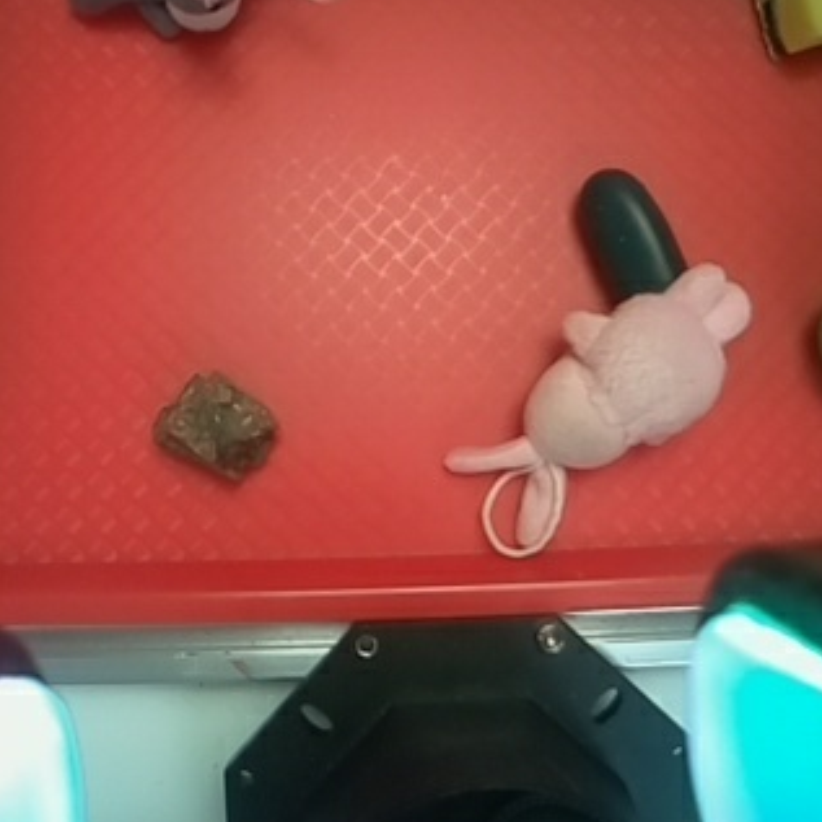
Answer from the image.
Prompt: Given that the brown rock won't move, must the pink plush animal go left or right to reach it?
Response: Left

Prompt: If the pink plush animal at x=631, y=379 marks the destination, how far should the red tray at x=379, y=128 travel left/right, up/down and forward/back as the camera sees it?
Response: Right by 8.0 cm / down by 8.8 cm / back by 3.0 cm

Prompt: Is the brown rock wider than 5 cm in width?
Response: Nope

Prompt: To get to the brown rock, does the red tray at x=379, y=128 need to travel up or down in the frame?
Response: Down

